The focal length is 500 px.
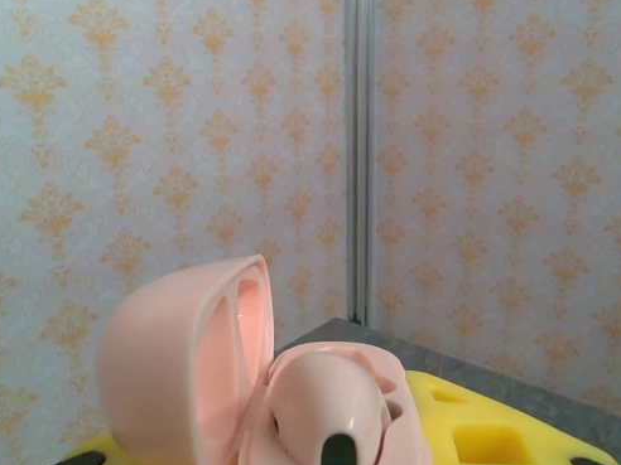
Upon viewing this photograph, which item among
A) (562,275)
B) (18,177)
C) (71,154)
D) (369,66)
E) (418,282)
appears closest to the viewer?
(18,177)

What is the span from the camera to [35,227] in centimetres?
49.1

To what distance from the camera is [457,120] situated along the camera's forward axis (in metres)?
0.724

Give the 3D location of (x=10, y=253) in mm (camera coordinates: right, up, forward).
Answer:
(-284, -20, 479)

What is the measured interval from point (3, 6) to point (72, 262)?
0.811 feet

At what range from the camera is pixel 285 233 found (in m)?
0.762

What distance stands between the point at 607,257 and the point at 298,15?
535mm

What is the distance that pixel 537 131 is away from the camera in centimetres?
65.3

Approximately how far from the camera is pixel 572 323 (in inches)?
26.74

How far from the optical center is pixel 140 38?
0.534 metres

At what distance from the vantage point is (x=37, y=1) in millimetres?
454

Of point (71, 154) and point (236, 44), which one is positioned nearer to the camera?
point (71, 154)

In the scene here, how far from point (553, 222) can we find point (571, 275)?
0.077 meters

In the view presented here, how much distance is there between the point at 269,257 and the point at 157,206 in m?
0.207

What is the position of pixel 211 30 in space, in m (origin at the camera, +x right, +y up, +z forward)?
(-0.120, 0.246, 0.598)

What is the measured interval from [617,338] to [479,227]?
0.768ft

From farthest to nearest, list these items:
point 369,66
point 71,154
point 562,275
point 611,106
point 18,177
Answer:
point 369,66, point 562,275, point 611,106, point 71,154, point 18,177

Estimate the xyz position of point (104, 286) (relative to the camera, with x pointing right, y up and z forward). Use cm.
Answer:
(-22.7, -5.9, 55.5)

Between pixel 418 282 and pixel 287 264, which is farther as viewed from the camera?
pixel 418 282

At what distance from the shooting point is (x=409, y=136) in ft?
2.572

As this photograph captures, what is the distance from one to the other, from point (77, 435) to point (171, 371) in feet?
1.939

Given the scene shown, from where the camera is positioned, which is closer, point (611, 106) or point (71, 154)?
point (71, 154)

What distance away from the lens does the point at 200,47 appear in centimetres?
59.0
